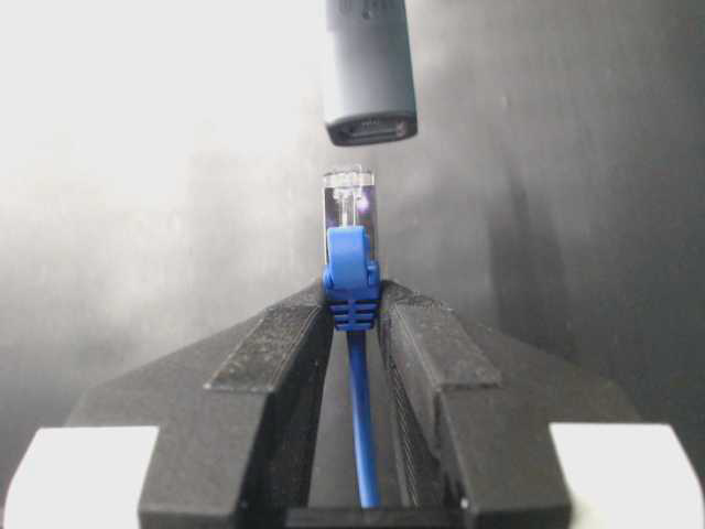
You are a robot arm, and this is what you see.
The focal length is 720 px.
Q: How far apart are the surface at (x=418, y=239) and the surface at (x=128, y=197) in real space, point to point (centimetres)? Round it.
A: 11 cm
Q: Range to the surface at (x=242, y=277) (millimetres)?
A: 258 mm
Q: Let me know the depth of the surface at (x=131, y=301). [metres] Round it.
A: 0.26 m
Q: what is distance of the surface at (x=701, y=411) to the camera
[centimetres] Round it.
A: 22 cm
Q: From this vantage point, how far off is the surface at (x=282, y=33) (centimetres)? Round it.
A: 29 cm
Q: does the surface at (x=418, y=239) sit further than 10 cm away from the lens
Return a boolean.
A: true
